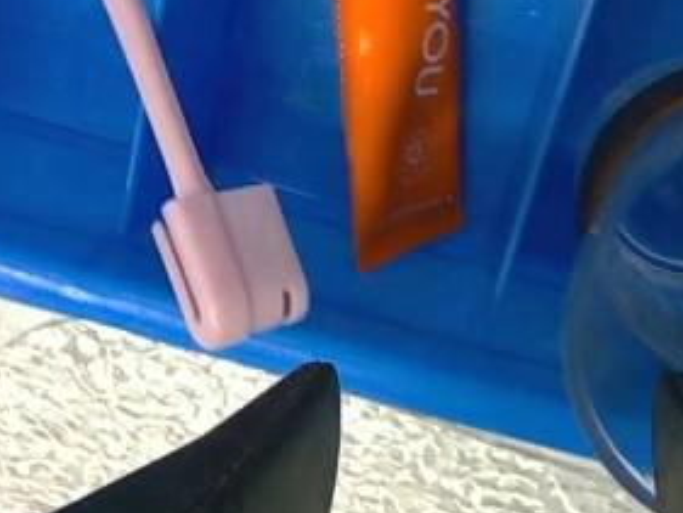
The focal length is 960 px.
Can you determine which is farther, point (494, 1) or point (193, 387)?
point (193, 387)

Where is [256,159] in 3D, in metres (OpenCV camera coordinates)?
(-0.022, -0.026, 0.267)

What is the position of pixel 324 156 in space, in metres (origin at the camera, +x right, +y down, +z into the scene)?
(-0.004, -0.027, 0.263)

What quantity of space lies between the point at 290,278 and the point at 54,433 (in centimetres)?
15.5

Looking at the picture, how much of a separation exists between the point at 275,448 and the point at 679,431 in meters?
0.053

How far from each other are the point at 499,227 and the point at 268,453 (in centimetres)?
15.1

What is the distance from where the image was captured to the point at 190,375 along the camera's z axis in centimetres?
29.8

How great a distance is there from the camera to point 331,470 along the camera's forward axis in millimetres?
149

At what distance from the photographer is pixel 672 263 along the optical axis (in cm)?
24.8

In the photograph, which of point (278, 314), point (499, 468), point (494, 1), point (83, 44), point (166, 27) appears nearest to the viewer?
point (278, 314)

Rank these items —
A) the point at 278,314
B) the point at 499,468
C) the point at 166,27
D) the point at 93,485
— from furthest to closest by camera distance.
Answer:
the point at 93,485 > the point at 499,468 > the point at 166,27 > the point at 278,314

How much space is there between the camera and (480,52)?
24.7 centimetres

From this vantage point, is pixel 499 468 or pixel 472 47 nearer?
pixel 472 47

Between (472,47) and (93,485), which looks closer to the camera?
(472,47)

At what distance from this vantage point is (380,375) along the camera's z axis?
193 mm

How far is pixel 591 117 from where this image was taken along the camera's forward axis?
9.75 inches

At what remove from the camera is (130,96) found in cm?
26.6

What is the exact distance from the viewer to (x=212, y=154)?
266 millimetres

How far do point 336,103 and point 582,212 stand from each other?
0.071 meters

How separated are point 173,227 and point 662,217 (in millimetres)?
132

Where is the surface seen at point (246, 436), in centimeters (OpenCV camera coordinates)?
(-1.1, 2.1, 11.3)

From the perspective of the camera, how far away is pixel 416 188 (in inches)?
9.55

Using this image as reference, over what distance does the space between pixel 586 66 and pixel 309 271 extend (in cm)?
9.0
